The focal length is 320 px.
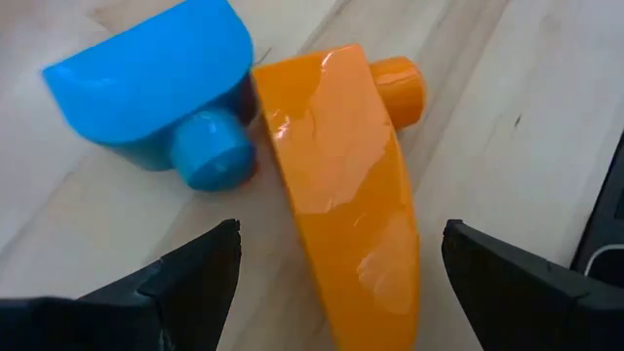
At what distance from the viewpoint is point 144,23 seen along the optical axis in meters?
0.101

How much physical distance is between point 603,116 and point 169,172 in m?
0.187

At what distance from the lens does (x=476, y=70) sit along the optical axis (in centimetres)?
14.1

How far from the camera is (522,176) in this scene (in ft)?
0.427

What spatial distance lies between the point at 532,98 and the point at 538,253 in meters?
0.067

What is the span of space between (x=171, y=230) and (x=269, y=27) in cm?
9.6

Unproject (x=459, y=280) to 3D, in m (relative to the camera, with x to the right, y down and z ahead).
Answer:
(0.043, 0.030, 0.094)

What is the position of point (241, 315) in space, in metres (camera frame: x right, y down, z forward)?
(-0.026, 0.049, 0.112)

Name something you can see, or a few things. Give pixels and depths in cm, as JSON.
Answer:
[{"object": "orange wedge block", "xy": [343, 191], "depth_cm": 9.3}, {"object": "blue block", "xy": [160, 87], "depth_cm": 9.7}]

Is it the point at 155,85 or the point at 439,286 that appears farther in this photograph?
the point at 439,286

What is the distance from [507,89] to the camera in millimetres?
140

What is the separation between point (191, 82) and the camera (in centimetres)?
9.8

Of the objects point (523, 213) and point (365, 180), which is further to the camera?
point (523, 213)

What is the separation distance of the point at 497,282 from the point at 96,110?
0.399ft

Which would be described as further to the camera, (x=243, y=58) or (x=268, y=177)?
(x=268, y=177)

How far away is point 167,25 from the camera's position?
0.334 feet

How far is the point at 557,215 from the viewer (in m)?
0.127

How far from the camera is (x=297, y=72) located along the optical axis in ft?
0.330
